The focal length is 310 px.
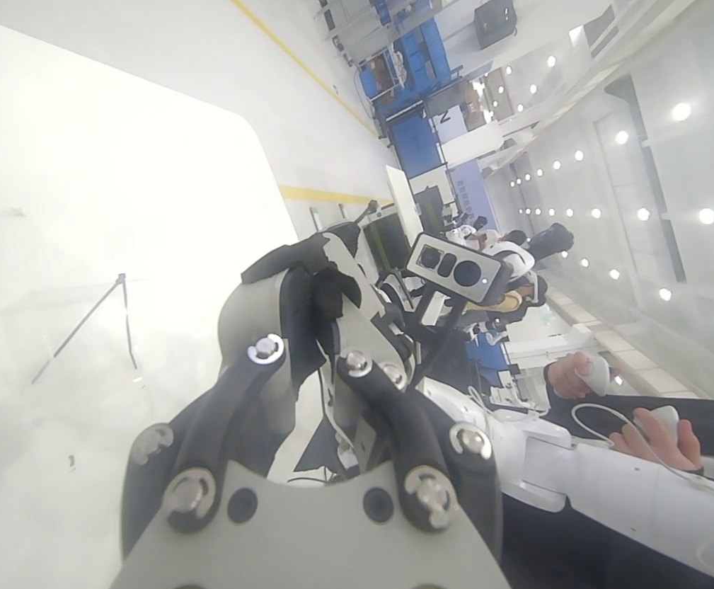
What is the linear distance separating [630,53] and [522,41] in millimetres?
2215

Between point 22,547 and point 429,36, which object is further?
point 429,36

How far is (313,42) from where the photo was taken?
3669 mm

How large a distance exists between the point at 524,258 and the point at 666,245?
6.407 m

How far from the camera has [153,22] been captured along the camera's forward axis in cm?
136.7

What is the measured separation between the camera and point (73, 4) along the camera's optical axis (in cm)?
101.2

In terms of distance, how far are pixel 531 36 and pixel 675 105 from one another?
2.699m

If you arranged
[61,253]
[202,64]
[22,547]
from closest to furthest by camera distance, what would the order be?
[22,547]
[61,253]
[202,64]

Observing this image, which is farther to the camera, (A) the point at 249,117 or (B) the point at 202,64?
(A) the point at 249,117

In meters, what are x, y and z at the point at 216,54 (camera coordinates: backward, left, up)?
(-1.791, 0.876, 1.493)

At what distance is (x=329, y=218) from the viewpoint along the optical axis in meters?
2.763

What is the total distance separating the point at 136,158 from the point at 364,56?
5874 mm

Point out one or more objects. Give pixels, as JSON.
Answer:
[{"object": "loose black tie", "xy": [85, 322]}]

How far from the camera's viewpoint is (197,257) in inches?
15.87

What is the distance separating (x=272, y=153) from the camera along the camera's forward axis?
7.054 ft

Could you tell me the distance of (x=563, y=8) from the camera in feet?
17.977

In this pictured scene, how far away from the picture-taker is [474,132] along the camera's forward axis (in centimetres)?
666.2

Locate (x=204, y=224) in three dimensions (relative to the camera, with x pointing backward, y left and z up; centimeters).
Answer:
(-43.0, 22.5, 10.3)
